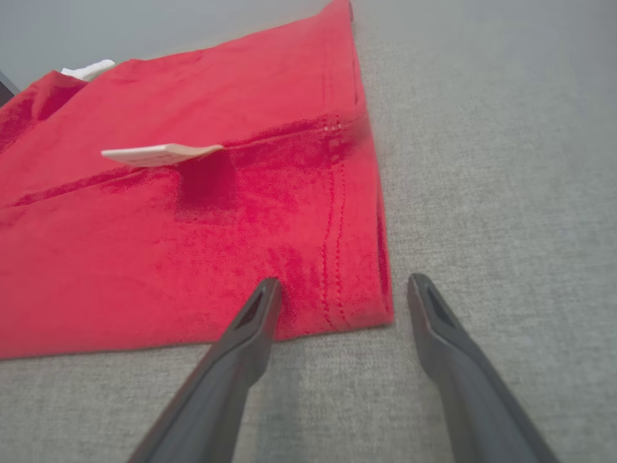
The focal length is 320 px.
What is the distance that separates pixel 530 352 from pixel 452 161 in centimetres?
7.6

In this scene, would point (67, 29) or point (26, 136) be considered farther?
point (67, 29)

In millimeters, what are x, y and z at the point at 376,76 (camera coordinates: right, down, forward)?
(38, -86, 180)

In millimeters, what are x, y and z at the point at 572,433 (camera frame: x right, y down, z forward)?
(65, 50, 67)

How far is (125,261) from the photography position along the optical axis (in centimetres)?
14.2

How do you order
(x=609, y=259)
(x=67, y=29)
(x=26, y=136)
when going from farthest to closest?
1. (x=67, y=29)
2. (x=26, y=136)
3. (x=609, y=259)

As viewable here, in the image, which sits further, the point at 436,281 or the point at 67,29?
the point at 67,29

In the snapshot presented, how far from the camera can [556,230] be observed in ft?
0.315

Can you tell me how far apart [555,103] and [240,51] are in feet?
0.655

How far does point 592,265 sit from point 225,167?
146mm

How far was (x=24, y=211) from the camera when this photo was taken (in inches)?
7.25

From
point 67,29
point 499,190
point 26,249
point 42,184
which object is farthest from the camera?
point 67,29

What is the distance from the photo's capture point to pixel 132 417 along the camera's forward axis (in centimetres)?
10.6

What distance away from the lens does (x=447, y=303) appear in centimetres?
8.6

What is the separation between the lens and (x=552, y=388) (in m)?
0.074

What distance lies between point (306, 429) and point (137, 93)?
0.790ft

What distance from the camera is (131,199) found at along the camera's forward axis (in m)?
0.163

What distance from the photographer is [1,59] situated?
696 millimetres

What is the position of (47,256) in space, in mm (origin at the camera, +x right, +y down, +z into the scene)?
(-122, 12, 158)

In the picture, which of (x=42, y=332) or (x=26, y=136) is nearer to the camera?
(x=42, y=332)

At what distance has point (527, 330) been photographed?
0.083 meters

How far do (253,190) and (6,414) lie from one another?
0.432 ft

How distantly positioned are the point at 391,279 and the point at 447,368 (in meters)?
0.035
